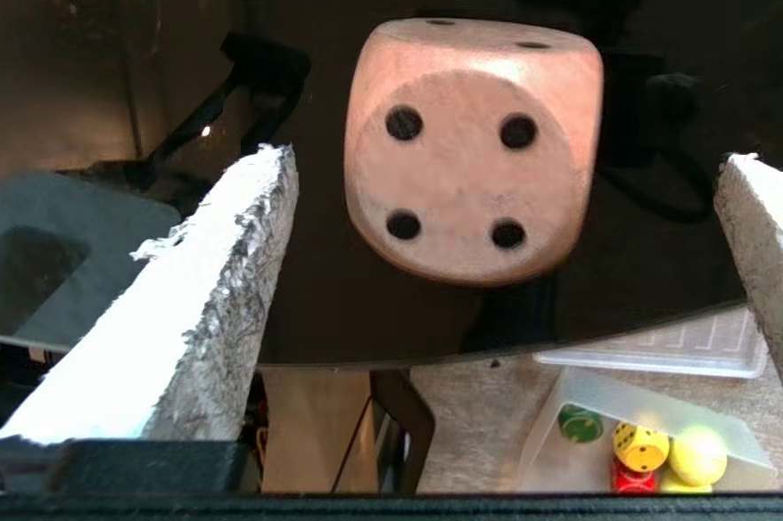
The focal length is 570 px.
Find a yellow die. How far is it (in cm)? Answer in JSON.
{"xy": [638, 442], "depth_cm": 70.2}
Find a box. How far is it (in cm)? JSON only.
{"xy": [564, 466], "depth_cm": 74.8}
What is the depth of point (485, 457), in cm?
76.3
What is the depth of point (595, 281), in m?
0.170
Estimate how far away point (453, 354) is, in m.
0.186
